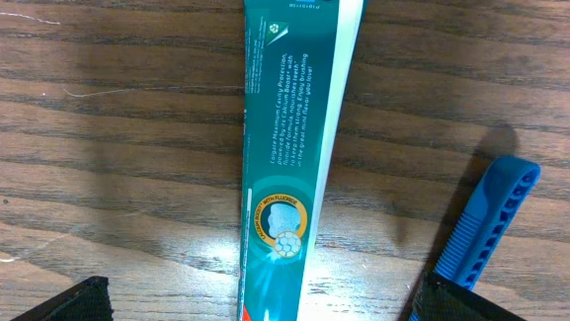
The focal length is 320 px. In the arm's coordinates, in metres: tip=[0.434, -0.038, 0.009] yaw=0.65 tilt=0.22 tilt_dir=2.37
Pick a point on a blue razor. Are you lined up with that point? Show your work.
Blue razor: at (507, 183)
Where the gripper would land: (253, 292)
Gap right in the image ~ 0.072 m
Gap up in the image ~ 0.033 m
Image right, in the arm's axes = (cos(yaw), sin(yaw)) = (cos(0.65), sin(0.65)) = (0.796, 0.605)
Image up, in the arm's axes = (-sin(yaw), cos(yaw)) = (-0.605, 0.796)
Move = gap right * image right + gap up * image up = 0.072 * (0.796, 0.605) + 0.033 * (-0.605, 0.796) = (0.037, 0.070) m
Goal = tip + move = (0.434, -0.038) + (0.037, 0.070) = (0.471, 0.032) m
Distance to move = sqrt(0.037**2 + 0.070**2) = 0.079 m
Lined up (within 0.02 m)? 0.079 >= 0.02, so no
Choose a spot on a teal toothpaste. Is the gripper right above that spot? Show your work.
Teal toothpaste: at (300, 31)
Where the gripper would land: (253, 292)
Gap right in the image ~ 0.011 m
Gap up in the image ~ 0.073 m
Image right, in the arm's axes = (cos(yaw), sin(yaw)) = (cos(0.65), sin(0.65)) = (0.796, 0.605)
Image up, in the arm's axes = (-sin(yaw), cos(yaw)) = (-0.605, 0.796)
Move = gap right * image right + gap up * image up = 0.011 * (0.796, 0.605) + 0.073 * (-0.605, 0.796) = (-0.035, 0.065) m
Goal = tip + move = (0.434, -0.038) + (-0.035, 0.065) = (0.399, 0.027) m
Distance to move = sqrt((-0.035)**2 + 0.065**2) = 0.074 m
Lined up (within 0.02 m)? 0.074 >= 0.02, so no
